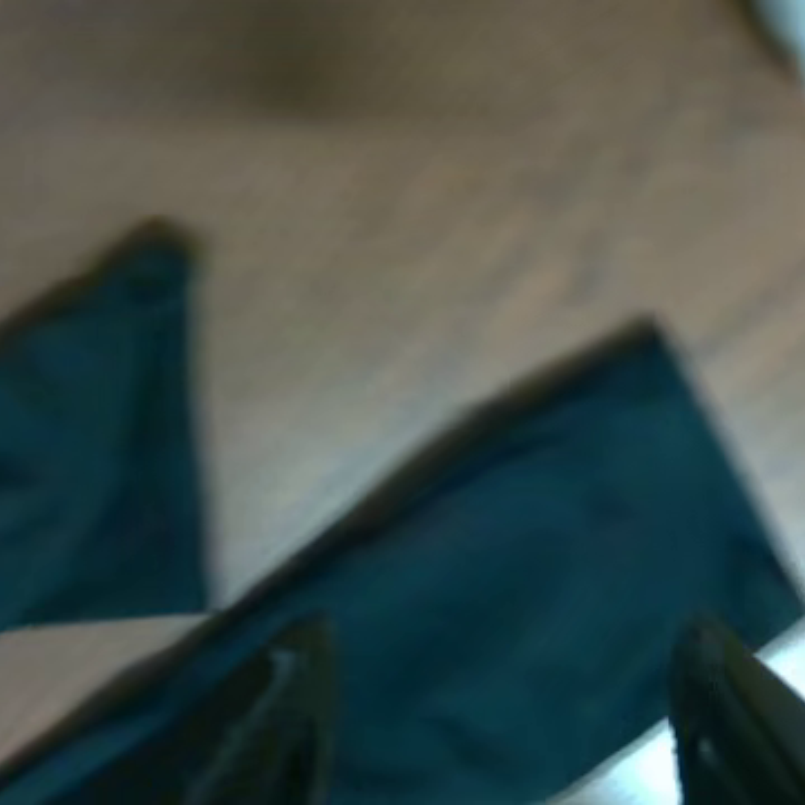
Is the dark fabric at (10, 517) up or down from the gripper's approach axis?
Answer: To aim directly at the dark fabric at (10, 517), the end effector must shift, in its own frame, down.
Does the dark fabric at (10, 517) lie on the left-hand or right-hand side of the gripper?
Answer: Relative to my fingers, the dark fabric at (10, 517) is on my left.
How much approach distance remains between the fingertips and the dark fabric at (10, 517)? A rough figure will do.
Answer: The gripper's remaining advance to be level with the dark fabric at (10, 517) is 0.12 m.
